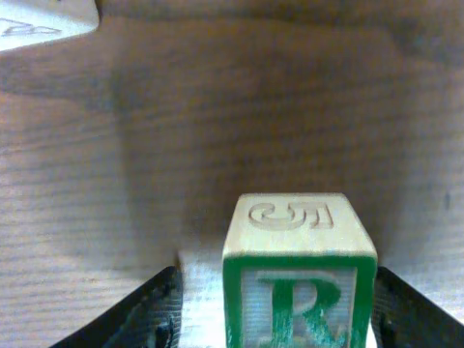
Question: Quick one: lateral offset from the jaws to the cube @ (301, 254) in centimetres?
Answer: Right: 0.7 cm

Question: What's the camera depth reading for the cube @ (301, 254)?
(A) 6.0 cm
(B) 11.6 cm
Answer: (A)

